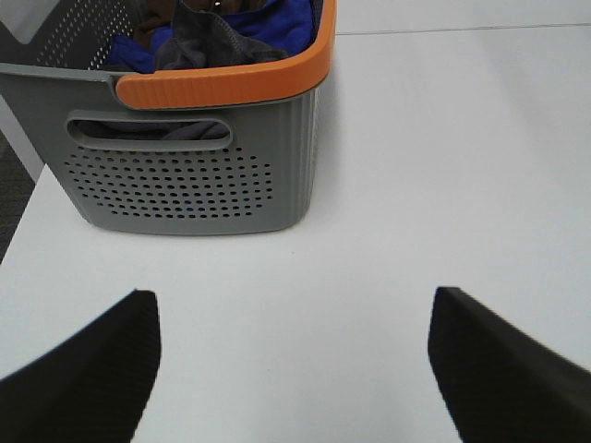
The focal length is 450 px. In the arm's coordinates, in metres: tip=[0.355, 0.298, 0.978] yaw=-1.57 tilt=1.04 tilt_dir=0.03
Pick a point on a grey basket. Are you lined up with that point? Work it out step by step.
Grey basket: at (194, 190)
Where the gripper would land if lowered straight down: below the image
Error right in the image ≈ -0.087 m
Error up in the image ≈ 0.197 m
Image right, in the arm's axes = (cos(yaw), sin(yaw)) = (cos(-1.57), sin(-1.57)) = (0.001, -1.000)
Image up, in the arm's axes = (-sin(yaw), cos(yaw)) = (1.000, 0.001)
Move = error right × image right + error up × image up = -0.087 × (0.001, -1.000) + 0.197 × (1.000, 0.001) = (0.197, 0.087) m
Target = tip + move = (0.355, 0.298) + (0.197, 0.087) = (0.552, 0.385) m
Distance to move = √(0.197² + 0.087²) = 0.215 m
Lined up (within 0.02 m)? 0.215 ≥ 0.02, so no
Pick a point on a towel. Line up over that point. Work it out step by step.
Towel: at (199, 45)
Where the gripper would land if lowered straight down: below the image
Error right in the image ≈ -0.100 m
Error up in the image ≈ 0.369 m
Image right, in the arm's axes = (cos(yaw), sin(yaw)) = (cos(-1.57), sin(-1.57)) = (0.001, -1.000)
Image up, in the arm's axes = (-sin(yaw), cos(yaw)) = (1.000, 0.001)
Move = error right × image right + error up × image up = -0.100 × (0.001, -1.000) + 0.369 × (1.000, 0.001) = (0.369, 0.100) m
Target = tip + move = (0.355, 0.298) + (0.369, 0.100) = (0.724, 0.398) m
Distance to move = √(0.369² + 0.100²) = 0.382 m
Lined up before moving (within 0.02 m)? 0.382 ≥ 0.02, so no
